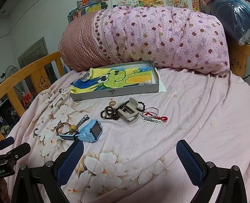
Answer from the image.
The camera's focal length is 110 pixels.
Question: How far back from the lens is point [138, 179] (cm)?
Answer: Its depth is about 14.8 cm.

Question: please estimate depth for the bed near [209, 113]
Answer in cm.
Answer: Depth: 22.2 cm.

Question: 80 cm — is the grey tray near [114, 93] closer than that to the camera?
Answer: yes

